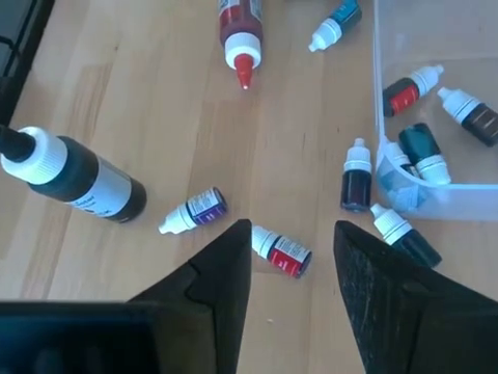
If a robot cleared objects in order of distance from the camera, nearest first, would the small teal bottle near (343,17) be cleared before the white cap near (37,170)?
no
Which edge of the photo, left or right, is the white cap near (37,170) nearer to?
left
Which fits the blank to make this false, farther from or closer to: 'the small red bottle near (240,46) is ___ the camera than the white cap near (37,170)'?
closer to
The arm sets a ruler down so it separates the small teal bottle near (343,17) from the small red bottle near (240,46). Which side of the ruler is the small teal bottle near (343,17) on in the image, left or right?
right
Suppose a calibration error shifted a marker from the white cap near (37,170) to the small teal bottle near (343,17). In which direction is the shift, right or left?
right
